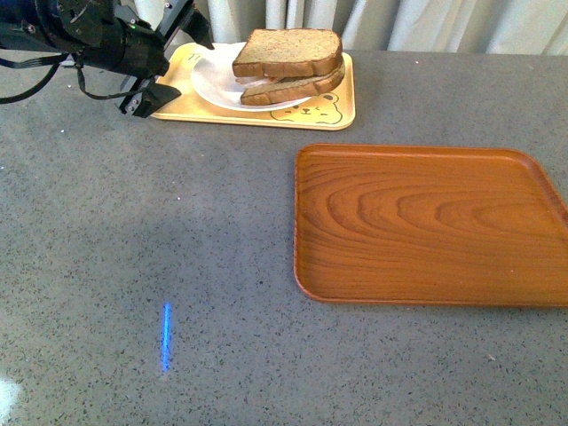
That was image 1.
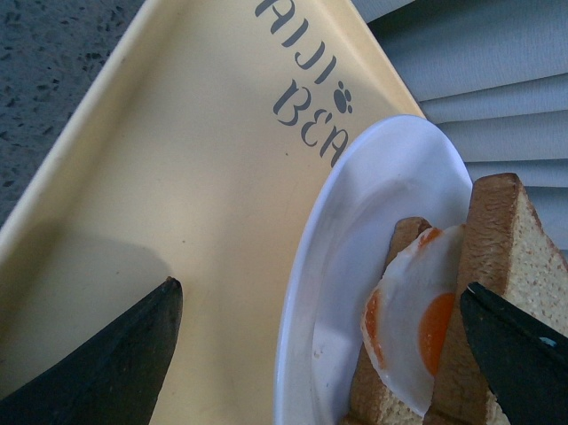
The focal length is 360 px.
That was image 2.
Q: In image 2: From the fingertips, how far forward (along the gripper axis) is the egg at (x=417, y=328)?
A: 2.6 centimeters
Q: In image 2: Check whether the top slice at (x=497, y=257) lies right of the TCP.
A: Yes
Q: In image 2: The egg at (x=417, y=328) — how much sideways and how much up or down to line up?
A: Right 4.7 centimeters and down 4.4 centimeters
